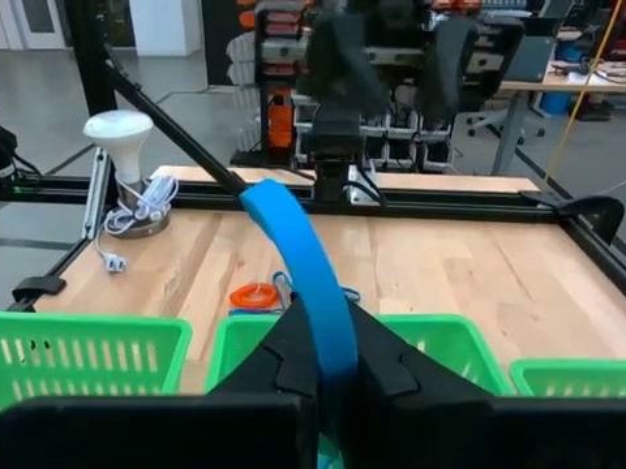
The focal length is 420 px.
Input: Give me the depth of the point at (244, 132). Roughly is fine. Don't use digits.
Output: Two hundred eighty-four centimetres
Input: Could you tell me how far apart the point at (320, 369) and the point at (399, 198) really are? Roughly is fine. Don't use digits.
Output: Sixty-eight centimetres
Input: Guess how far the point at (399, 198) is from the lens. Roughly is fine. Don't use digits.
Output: Seventy-three centimetres
